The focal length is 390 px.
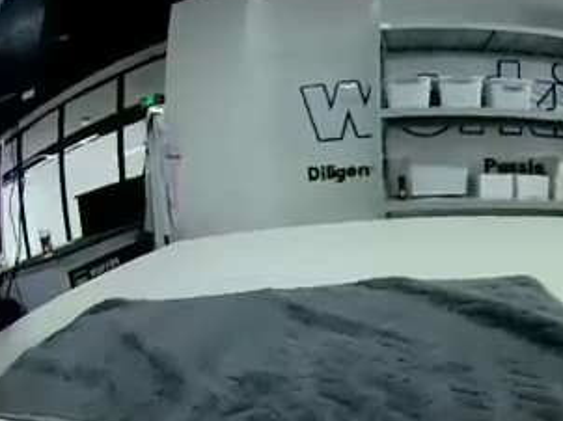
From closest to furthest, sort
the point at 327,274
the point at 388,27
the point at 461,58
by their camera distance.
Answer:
the point at 327,274 < the point at 388,27 < the point at 461,58

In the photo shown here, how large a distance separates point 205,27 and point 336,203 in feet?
6.14

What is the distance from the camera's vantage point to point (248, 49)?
299.2 cm

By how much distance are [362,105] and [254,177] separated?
0.97m

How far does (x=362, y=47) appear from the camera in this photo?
2836mm

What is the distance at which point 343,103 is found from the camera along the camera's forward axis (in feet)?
9.52

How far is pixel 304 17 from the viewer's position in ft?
9.60

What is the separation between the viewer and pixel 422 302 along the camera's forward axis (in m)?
0.41

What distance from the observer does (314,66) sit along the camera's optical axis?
2936 millimetres

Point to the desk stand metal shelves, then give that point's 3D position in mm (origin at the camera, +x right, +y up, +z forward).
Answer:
(552, 116), at (1539, 678, 1955)

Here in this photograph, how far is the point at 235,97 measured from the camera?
3.04 m

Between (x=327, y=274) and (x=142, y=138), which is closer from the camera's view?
(x=327, y=274)

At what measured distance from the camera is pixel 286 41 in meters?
2.97

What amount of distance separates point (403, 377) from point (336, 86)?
2.87 metres

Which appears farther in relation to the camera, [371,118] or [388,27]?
[371,118]

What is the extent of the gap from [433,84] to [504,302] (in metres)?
2.36

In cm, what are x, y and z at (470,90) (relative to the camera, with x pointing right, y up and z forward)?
(110.3, 82.0, 223.3)

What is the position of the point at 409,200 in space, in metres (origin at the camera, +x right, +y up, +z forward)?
(0.782, 0.074, 2.374)
